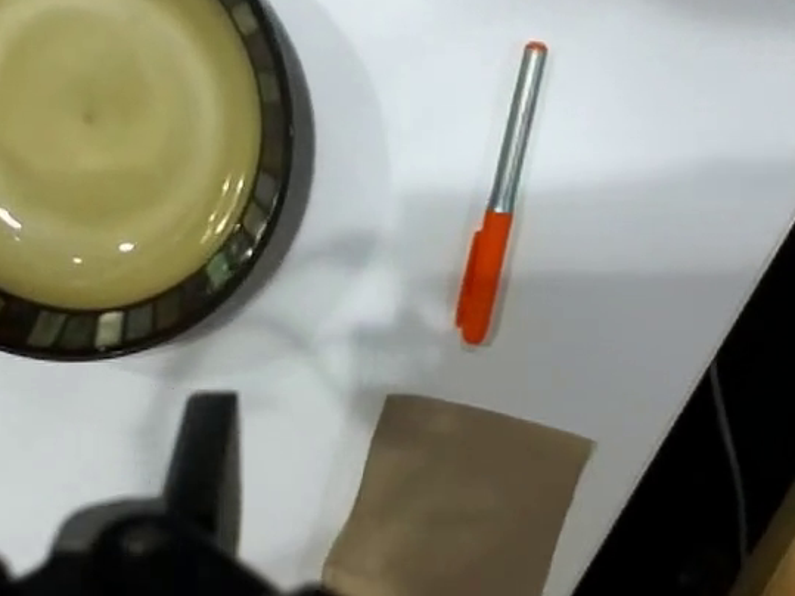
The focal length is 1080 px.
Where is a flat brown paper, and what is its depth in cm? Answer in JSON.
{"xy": [469, 499], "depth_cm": 54.6}
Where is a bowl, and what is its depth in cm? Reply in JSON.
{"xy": [73, 114], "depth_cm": 48.6}
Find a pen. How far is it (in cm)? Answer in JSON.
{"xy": [505, 199], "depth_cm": 49.5}
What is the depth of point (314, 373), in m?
0.530
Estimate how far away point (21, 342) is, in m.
0.469
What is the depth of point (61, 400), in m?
0.543
